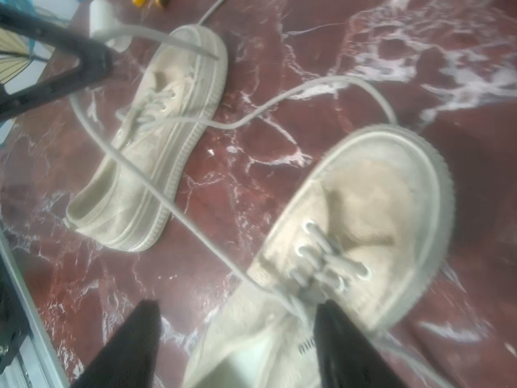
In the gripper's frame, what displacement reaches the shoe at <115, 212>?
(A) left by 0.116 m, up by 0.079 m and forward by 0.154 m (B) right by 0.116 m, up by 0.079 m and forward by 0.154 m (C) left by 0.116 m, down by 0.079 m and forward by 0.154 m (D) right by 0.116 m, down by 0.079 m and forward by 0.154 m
C
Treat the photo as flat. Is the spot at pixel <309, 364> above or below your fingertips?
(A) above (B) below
B
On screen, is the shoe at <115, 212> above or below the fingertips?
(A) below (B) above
B
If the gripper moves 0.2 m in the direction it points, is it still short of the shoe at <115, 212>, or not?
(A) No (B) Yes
A
